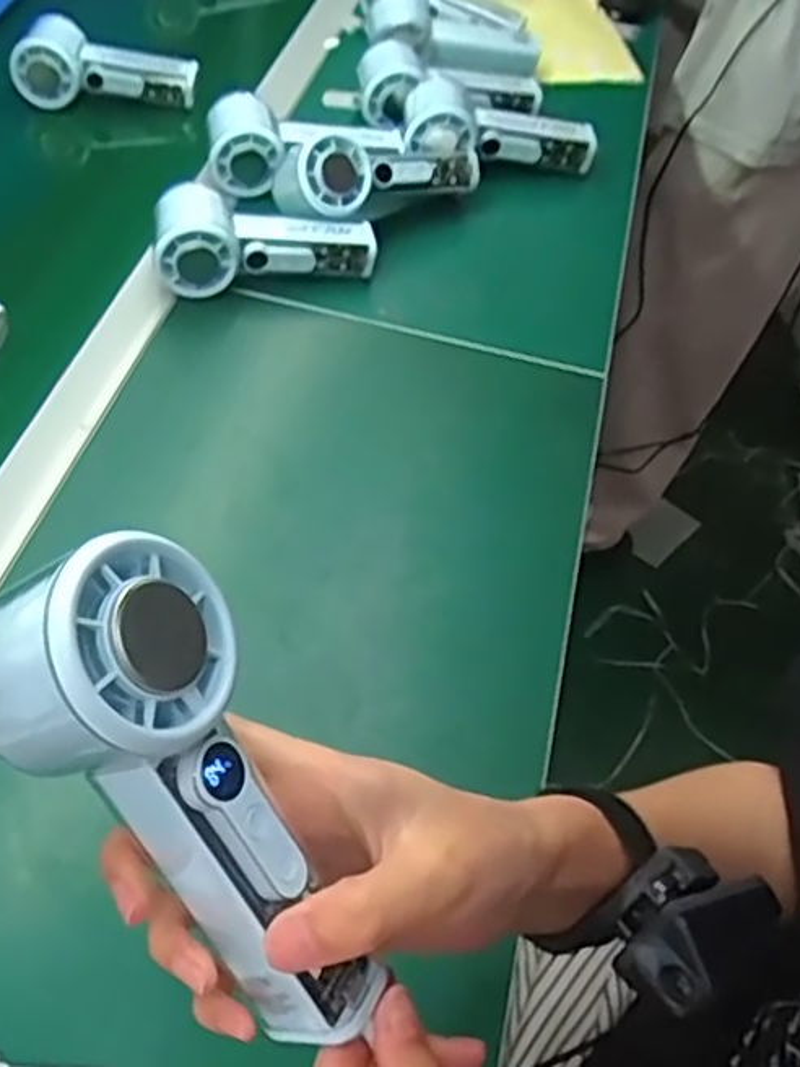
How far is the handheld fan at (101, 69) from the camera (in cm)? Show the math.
Edge pixels: (8, 62), (198, 63)
Real span ≈ 16.4 cm
Span in the image = √((198 − 8)² + (63 − 62)²) = 190 px
Focal length ≈ 940 px
Depth = focal length × real span / span in the image = 940 × 16.4 / 190 = 81.1 cm
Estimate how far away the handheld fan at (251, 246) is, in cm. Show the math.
Edge pixels: (154, 240), (377, 240)
Real span ≈ 15.4 cm
Span in the image = 377 − 154 = 223 px
Depth = focal length × real span / span in the image = 940 × 15.4 / 223 = 64.9 cm
